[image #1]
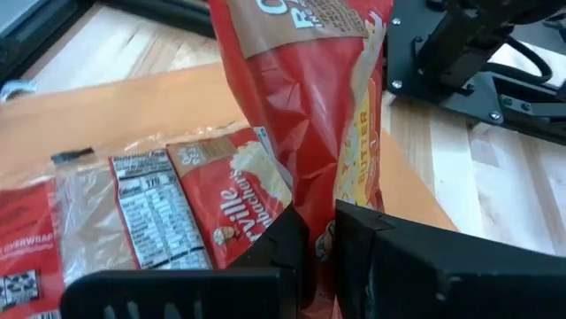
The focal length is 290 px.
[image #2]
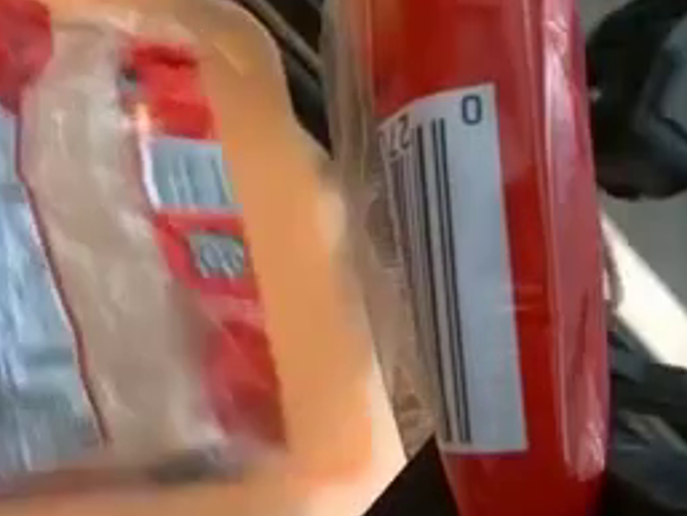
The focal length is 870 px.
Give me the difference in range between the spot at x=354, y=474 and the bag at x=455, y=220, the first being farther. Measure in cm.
Roughly 30.1 cm.
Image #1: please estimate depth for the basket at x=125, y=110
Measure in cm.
Roughly 22.5 cm.
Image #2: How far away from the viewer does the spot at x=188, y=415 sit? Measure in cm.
Roughly 25.5 cm.
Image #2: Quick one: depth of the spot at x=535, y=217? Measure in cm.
Roughly 6.9 cm.
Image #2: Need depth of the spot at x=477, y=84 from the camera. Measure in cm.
Roughly 6.9 cm.
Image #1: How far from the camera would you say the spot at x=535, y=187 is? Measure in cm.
Roughly 27.7 cm.
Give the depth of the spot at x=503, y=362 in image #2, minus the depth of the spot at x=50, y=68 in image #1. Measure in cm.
-16.1 cm.
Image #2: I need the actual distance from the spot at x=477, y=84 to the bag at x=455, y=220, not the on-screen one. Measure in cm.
Roughly 1.1 cm.
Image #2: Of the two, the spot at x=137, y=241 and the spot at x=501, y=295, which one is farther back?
The spot at x=137, y=241.
